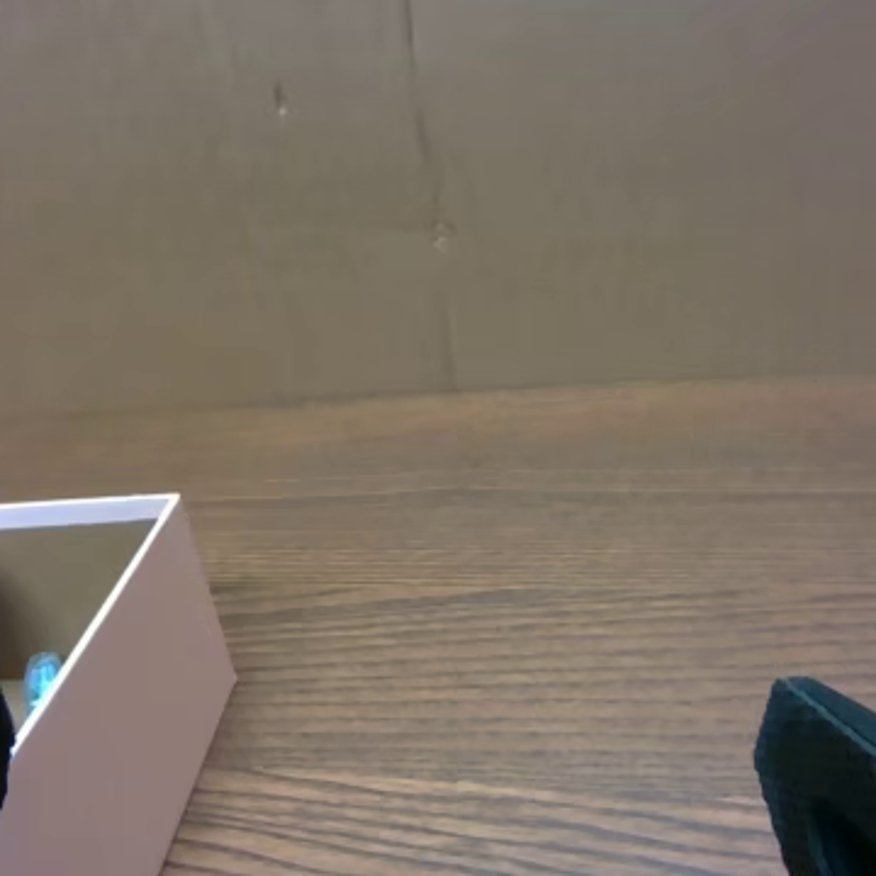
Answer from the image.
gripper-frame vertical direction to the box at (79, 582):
Down
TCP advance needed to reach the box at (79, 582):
22.7 centimeters
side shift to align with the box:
Left by 13.6 centimeters
